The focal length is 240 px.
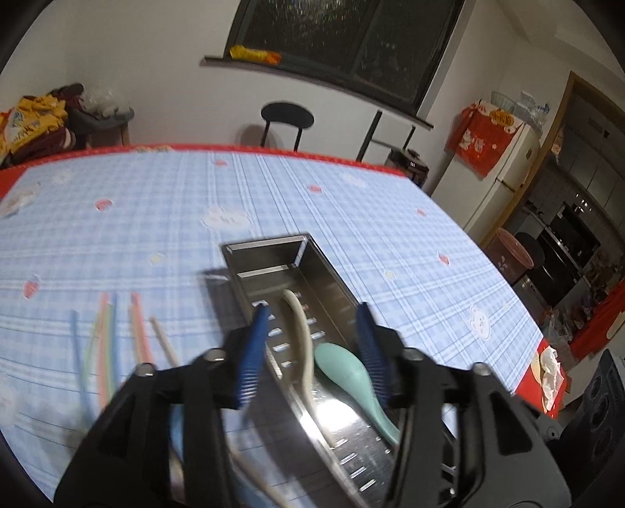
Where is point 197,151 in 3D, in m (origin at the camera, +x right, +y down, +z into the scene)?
(-0.231, -0.199, 0.414)

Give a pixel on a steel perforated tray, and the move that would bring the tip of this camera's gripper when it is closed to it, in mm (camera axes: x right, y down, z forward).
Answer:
(269, 254), offset (-42, -31, 108)

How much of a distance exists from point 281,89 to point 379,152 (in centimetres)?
80.8

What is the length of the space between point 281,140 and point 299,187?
0.89 meters

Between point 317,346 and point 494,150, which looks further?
point 494,150

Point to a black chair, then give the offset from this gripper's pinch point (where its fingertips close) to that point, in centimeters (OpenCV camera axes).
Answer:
[287, 117], offset (-11.3, -63.3, 83.2)

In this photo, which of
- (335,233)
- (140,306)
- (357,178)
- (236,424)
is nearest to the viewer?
(236,424)

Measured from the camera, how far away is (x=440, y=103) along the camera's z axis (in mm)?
1352

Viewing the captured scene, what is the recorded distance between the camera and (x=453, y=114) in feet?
4.71

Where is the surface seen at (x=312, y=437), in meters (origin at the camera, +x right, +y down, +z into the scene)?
(0.000, 0.112, 0.112)

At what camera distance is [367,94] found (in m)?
1.18

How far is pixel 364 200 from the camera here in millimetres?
462

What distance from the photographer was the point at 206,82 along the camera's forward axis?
835 mm

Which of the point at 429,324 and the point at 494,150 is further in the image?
the point at 494,150

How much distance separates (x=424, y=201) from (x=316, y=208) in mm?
367

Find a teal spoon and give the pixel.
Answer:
(351,375)

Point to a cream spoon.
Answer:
(300, 332)

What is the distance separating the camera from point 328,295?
23.1 centimetres

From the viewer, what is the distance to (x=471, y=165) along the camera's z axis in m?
1.43

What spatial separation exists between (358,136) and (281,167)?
1.13m

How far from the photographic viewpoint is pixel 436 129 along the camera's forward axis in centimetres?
151.6
